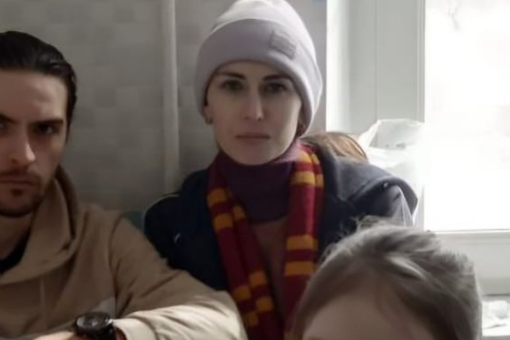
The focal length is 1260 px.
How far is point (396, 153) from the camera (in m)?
2.166
